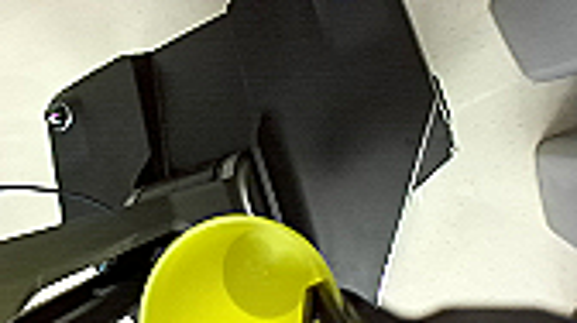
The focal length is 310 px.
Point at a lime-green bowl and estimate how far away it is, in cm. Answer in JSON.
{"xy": [235, 276], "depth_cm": 17.7}
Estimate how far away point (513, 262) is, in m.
0.64
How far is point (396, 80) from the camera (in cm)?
39.1
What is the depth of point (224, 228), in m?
0.15
